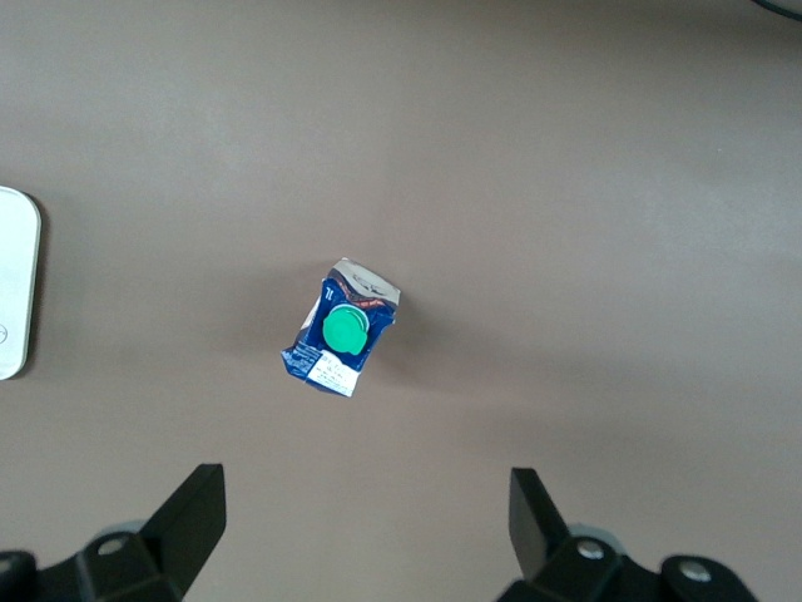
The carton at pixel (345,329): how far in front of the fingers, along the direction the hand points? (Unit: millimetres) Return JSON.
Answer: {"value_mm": 191}
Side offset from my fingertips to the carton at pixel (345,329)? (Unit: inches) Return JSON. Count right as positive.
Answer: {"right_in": -1.2}
